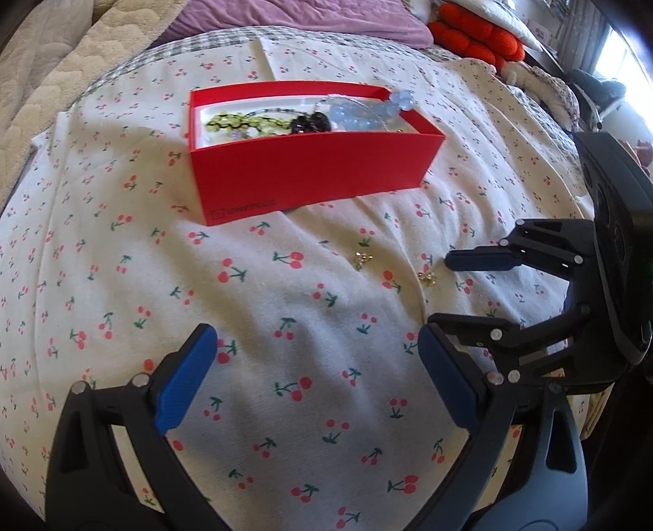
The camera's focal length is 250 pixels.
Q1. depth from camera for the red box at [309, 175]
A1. 149 mm

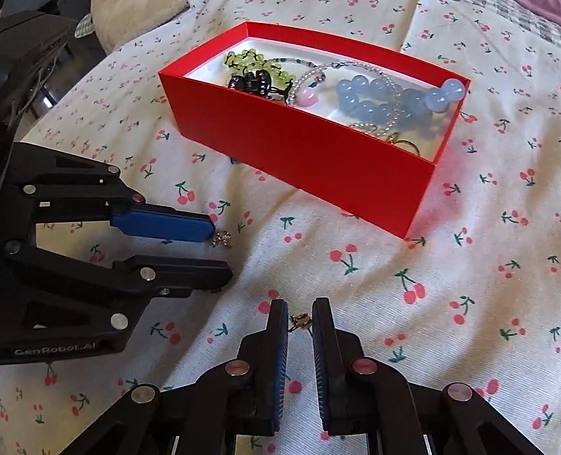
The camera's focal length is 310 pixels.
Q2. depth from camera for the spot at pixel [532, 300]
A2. 114 mm

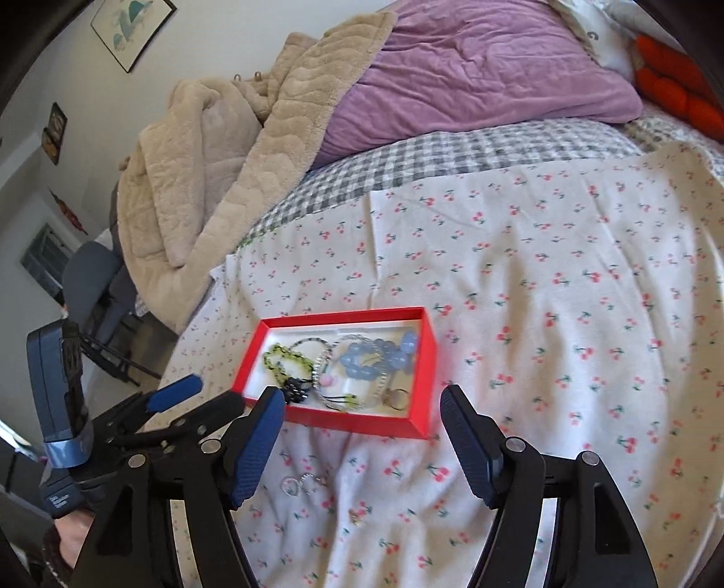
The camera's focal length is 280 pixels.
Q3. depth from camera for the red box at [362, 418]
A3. 187 mm

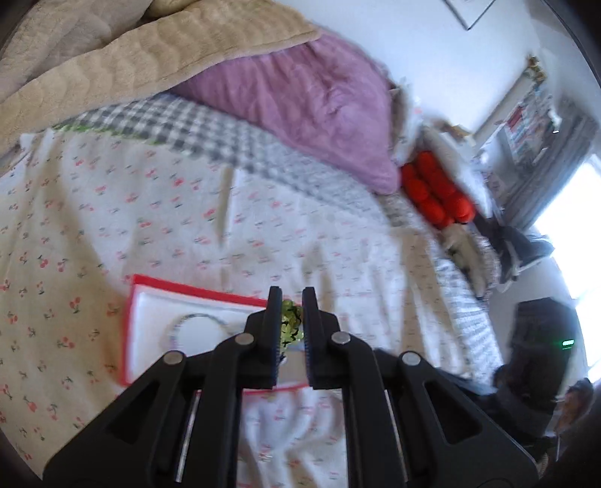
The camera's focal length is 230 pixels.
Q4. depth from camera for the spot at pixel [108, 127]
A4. 241 mm

